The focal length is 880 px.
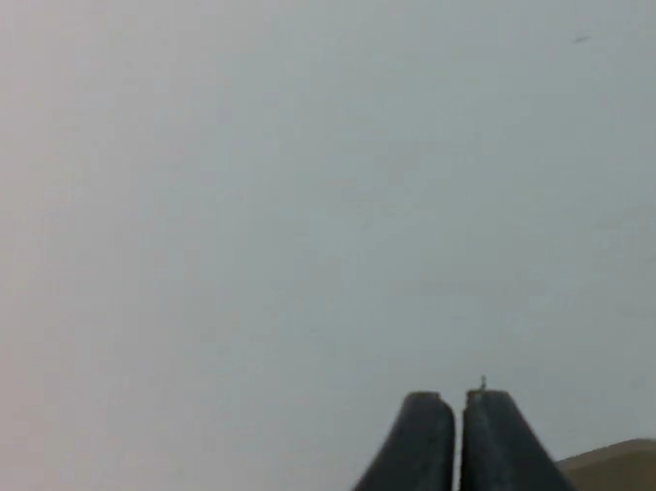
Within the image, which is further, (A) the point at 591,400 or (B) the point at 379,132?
(A) the point at 591,400

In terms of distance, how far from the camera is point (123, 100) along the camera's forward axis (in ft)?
1.514

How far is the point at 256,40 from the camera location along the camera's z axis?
473mm

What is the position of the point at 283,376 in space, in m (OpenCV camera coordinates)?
(-0.027, 0.079, 0.543)

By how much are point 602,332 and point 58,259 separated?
36.4cm

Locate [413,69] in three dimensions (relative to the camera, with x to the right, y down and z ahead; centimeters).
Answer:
(4.9, -10.2, 50.6)

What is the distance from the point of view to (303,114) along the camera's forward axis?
494mm

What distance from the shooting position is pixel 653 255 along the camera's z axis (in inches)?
23.92

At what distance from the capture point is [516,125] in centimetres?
53.9

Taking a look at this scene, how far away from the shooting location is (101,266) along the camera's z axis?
48.6cm

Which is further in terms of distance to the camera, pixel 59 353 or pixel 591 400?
pixel 591 400

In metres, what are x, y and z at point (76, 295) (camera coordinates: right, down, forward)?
(-0.131, 0.026, 0.487)

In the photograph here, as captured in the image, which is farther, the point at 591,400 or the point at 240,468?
the point at 591,400

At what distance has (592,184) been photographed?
0.571m

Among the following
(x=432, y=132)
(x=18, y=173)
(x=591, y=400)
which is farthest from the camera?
(x=591, y=400)

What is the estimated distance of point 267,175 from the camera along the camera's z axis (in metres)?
0.498

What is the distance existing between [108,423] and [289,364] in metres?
0.106

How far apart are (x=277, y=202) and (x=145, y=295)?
87mm

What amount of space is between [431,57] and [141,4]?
16.1cm

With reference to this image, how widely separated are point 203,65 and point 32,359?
0.180m

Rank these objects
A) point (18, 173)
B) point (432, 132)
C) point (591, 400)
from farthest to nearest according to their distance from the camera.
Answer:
point (591, 400) → point (432, 132) → point (18, 173)

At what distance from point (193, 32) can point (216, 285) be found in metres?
0.140

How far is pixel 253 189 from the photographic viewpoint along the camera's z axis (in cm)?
49.8
